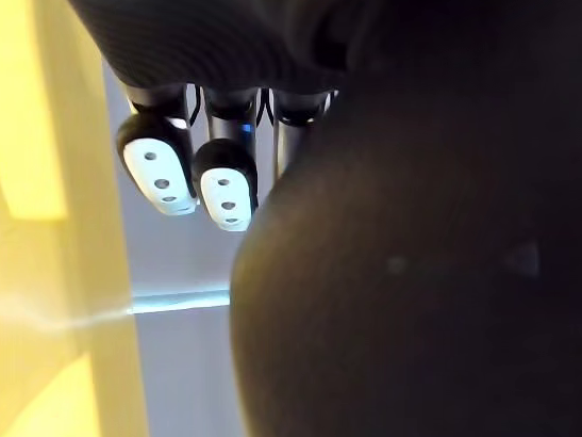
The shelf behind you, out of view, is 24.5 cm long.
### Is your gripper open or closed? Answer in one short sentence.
I can't tell, because a large dark shape hides part of the view.

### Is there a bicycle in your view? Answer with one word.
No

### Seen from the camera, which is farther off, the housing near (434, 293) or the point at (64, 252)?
The point at (64, 252)

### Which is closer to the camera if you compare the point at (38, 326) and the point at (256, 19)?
The point at (256, 19)

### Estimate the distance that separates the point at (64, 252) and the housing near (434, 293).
0.253 meters

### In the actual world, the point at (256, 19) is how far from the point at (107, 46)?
0.034 meters

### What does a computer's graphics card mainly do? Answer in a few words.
It renders images for display

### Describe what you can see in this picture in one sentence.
A large, blurry dark shape fills the right side, with black finger-like parts that have white tips with holes near the top, a bright yellow surface on the left and a plain grey surface behind.

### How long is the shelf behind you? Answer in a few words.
24.5 cm

